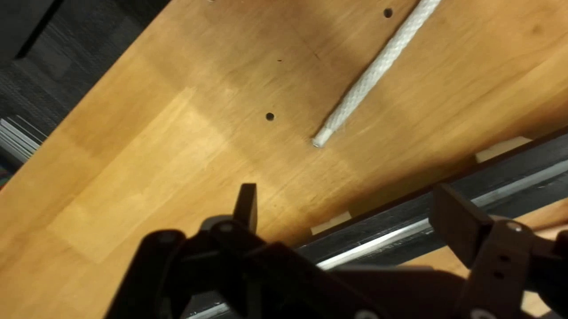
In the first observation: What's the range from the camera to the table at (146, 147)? about 374 millimetres
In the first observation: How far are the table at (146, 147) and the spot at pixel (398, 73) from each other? about 290 millimetres
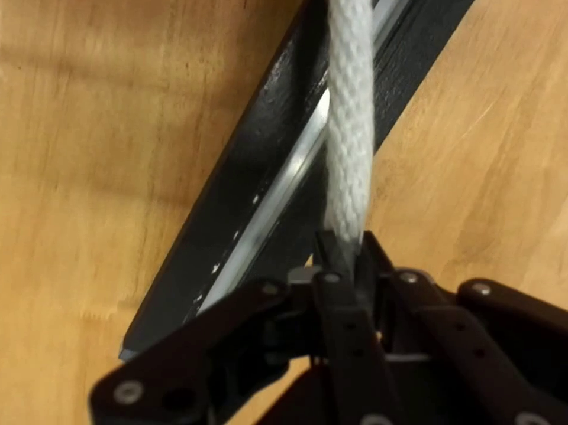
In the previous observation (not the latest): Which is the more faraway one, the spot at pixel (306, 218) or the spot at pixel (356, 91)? the spot at pixel (306, 218)
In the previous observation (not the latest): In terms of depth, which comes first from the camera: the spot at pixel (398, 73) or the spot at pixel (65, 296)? the spot at pixel (398, 73)
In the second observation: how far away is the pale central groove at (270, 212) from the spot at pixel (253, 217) about 9 millimetres
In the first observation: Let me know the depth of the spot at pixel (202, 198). about 394 millimetres
